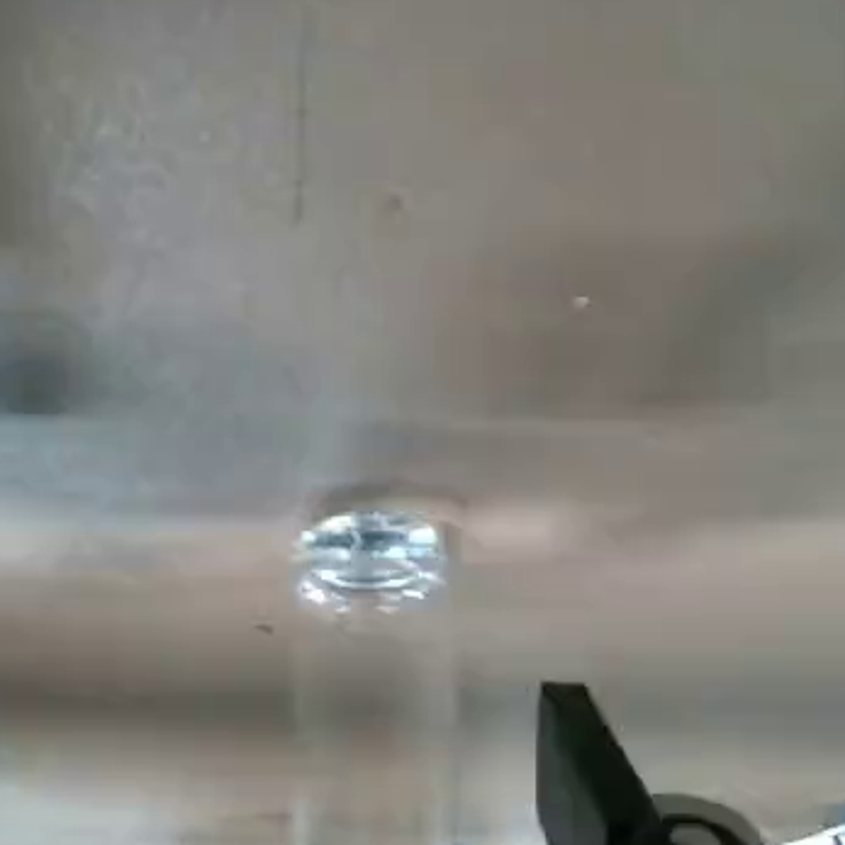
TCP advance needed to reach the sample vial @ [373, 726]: 24 mm
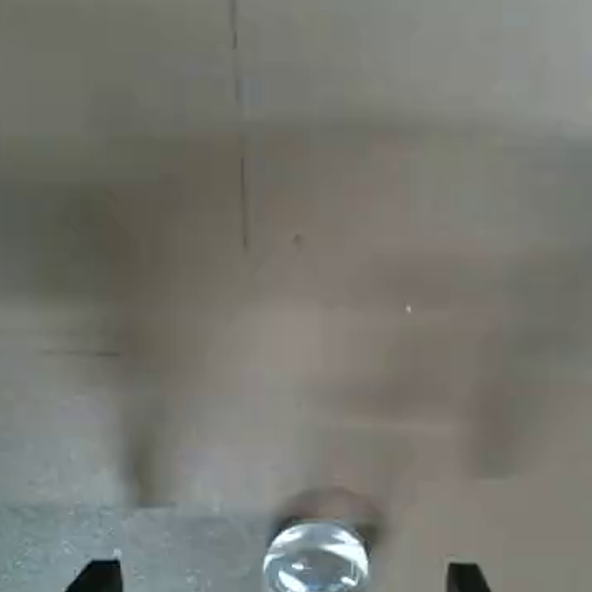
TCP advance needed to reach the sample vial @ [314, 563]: 12 mm
